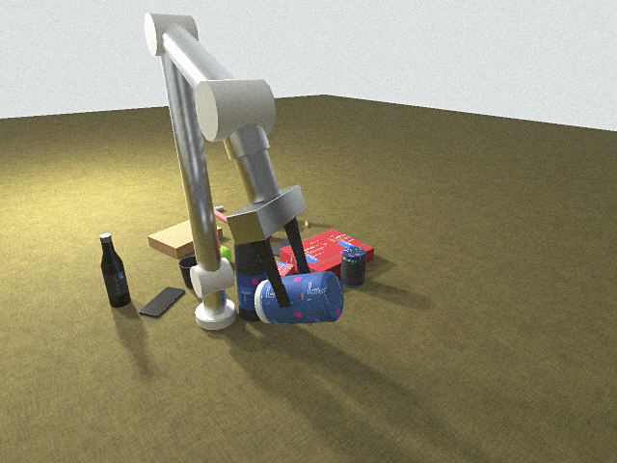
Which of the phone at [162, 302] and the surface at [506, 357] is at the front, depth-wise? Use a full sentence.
For the phone at [162, 302] versus the surface at [506, 357], closer to the camera is the surface at [506, 357].
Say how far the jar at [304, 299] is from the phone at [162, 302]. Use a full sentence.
The Euclidean distance from the jar at [304, 299] to the phone at [162, 302] measures 0.727 m.
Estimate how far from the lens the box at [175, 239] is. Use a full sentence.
From where the picture was taken, the box at [175, 239] is about 1.508 m away.
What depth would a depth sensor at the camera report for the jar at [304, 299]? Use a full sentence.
The jar at [304, 299] is at a depth of 0.629 m.
